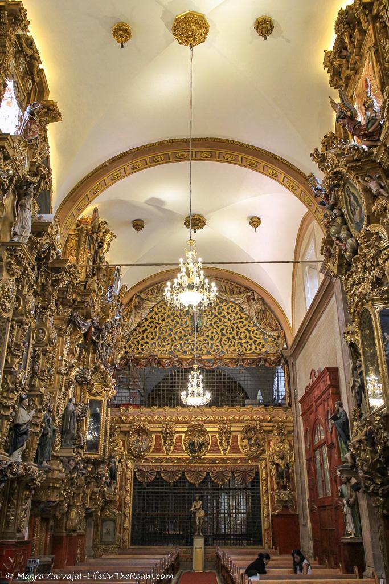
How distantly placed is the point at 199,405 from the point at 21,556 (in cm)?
916

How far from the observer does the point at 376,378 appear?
6664 mm

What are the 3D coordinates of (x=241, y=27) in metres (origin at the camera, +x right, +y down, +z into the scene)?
(0.84, -4.75, 9.13)

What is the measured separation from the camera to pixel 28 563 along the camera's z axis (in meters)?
8.02

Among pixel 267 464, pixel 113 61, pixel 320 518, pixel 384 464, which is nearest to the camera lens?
pixel 384 464

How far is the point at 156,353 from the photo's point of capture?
17281mm

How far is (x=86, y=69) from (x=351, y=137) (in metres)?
5.09

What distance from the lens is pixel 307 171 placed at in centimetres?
1130

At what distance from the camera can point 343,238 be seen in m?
7.41

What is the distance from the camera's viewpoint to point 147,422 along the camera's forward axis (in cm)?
1625

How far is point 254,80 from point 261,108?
27.8 inches

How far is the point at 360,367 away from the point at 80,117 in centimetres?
735

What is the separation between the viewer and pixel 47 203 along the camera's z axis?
1087 cm

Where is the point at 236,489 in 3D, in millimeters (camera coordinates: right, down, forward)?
(1301, 6159, 15922)

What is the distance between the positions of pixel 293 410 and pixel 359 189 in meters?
10.6

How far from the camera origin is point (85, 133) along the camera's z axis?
10.8 meters

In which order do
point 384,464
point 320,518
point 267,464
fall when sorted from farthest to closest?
point 267,464 → point 320,518 → point 384,464

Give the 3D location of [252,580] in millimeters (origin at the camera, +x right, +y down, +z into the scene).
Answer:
(741, 3708, 6551)

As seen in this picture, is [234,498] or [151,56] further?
[234,498]

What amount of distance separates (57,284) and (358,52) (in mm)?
6519

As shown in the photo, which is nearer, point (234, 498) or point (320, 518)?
point (320, 518)

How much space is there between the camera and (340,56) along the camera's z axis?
830 centimetres

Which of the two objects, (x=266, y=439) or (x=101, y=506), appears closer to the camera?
(x=101, y=506)
